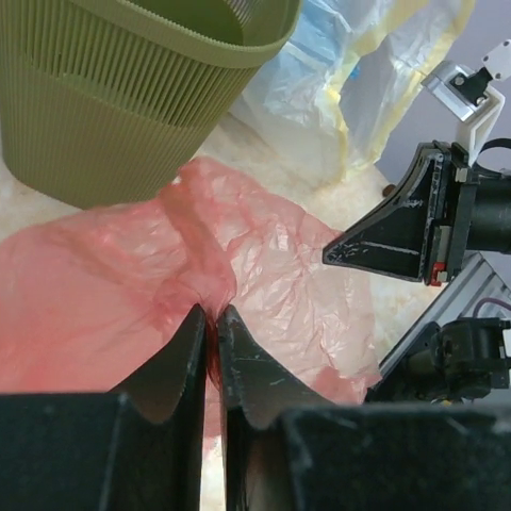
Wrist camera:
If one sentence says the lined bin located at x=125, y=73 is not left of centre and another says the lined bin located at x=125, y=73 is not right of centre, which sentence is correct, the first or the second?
the second
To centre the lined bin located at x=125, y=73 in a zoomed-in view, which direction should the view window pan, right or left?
left
